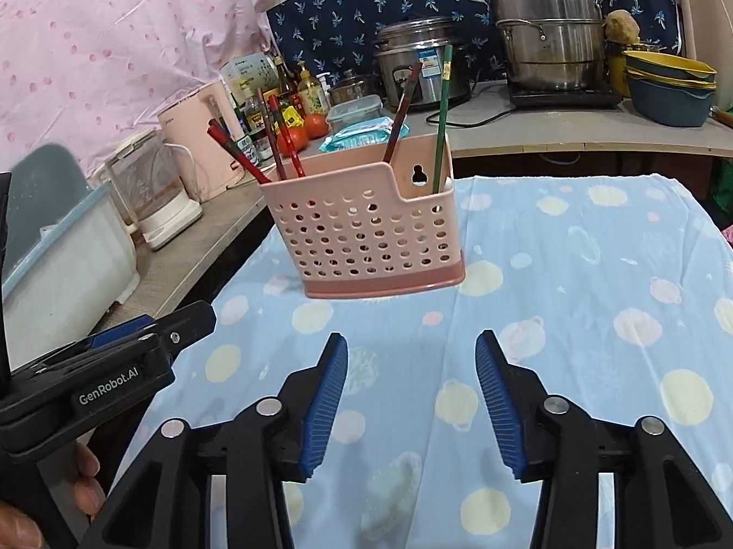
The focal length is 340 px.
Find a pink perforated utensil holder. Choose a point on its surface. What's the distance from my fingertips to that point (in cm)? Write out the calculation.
Where the fingertips would meet: at (414, 351), depth: about 12.9 cm
Pink perforated utensil holder: at (362, 224), depth: about 31.3 cm
Ahead = object depth - fingertip depth = 31.3 - 12.9 = 18.4 cm
Right of the fingertips: about -4.7 cm
Down from the fingertips: about -6.7 cm
Total distance = sqrt(ahead^2 + right^2 + down^2) = sqrt(18.4^2 + (-4.7)^2 + (-6.7)^2) = 20.1 cm
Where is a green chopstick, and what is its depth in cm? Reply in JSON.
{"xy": [437, 170], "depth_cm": 32.3}
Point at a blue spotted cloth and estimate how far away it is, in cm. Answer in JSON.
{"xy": [611, 286], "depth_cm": 29.8}
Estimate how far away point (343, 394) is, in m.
0.27
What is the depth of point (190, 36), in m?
0.71
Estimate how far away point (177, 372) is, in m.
0.32
